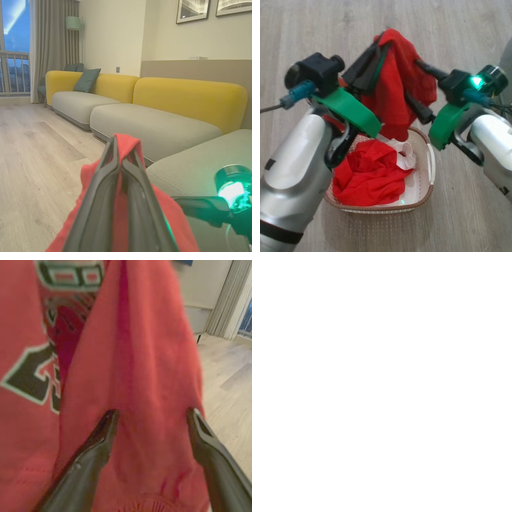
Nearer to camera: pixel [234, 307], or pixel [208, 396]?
Pixel [208, 396].
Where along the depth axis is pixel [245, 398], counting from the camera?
Roughly 1.37 meters.
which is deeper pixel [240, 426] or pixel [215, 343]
Pixel [215, 343].
